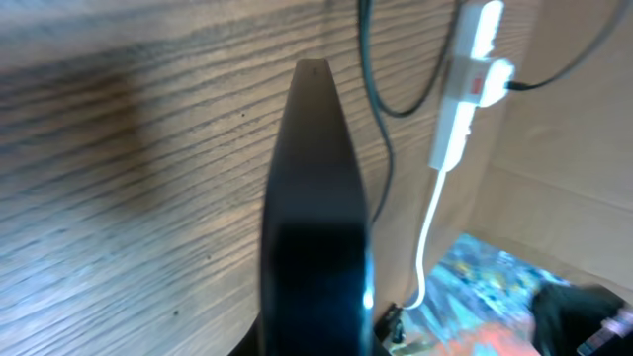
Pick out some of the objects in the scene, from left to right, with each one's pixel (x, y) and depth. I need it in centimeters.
- black cable: [361, 21], 22.7 cm
- white power strip: [475, 79], 35.2 cm
- black cable: [618, 14], 55.2 cm

